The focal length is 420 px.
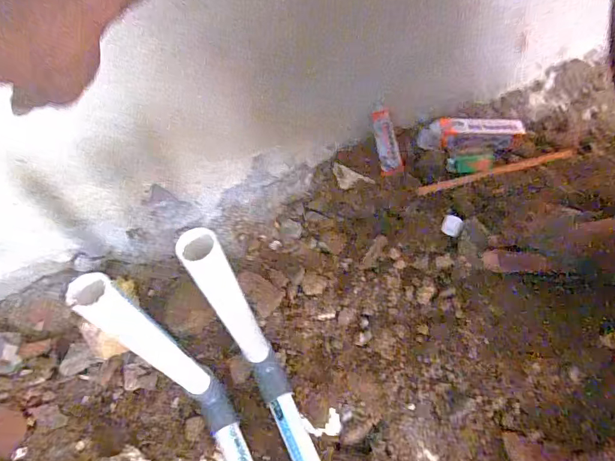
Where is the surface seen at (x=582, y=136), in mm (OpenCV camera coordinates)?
(510, -175, 798)

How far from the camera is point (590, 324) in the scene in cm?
51.1

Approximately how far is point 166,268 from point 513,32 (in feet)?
2.309

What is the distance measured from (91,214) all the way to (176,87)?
220mm

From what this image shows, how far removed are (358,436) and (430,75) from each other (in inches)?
22.99

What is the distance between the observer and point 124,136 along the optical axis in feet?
1.707

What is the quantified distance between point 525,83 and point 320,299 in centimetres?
57.4

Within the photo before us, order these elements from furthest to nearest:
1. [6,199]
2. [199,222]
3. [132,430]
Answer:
[199,222] > [132,430] > [6,199]

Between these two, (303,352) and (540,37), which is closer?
(303,352)

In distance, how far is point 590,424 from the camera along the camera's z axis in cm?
48.6

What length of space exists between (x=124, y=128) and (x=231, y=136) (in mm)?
157

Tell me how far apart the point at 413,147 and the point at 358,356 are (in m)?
0.355

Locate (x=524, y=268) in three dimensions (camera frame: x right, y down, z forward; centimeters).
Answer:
(28.1, 4.9, 56.0)

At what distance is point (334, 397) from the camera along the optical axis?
599mm

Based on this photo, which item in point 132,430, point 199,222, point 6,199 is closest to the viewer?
point 6,199

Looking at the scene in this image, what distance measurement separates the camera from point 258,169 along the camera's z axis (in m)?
0.680

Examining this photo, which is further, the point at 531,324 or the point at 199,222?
the point at 199,222

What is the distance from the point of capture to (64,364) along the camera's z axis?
2.053 ft

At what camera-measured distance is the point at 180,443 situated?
578 millimetres

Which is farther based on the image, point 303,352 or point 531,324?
point 303,352

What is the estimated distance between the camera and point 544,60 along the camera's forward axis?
788 mm

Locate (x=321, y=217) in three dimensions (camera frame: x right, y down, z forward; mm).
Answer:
(23, -22, 714)

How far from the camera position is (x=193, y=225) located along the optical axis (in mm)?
680
